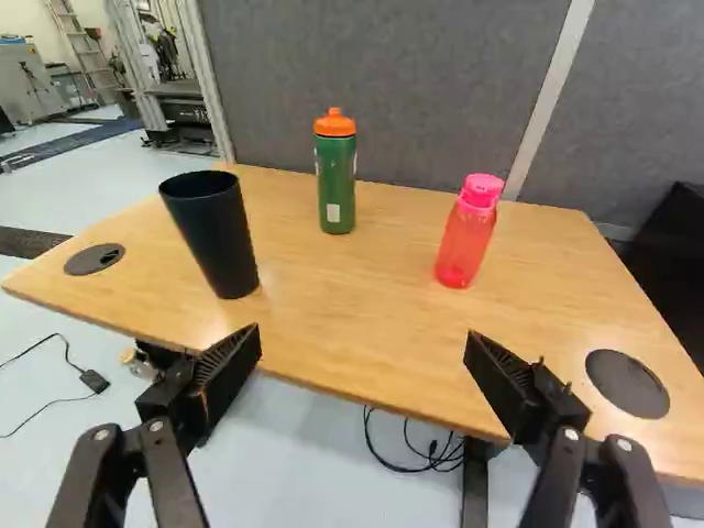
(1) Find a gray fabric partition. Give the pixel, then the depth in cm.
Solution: (385, 77), 62.5 centimeters
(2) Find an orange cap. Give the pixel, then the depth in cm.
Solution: (336, 123), 42.2 centimeters
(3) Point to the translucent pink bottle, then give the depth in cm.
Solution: (464, 243), 37.7 centimeters
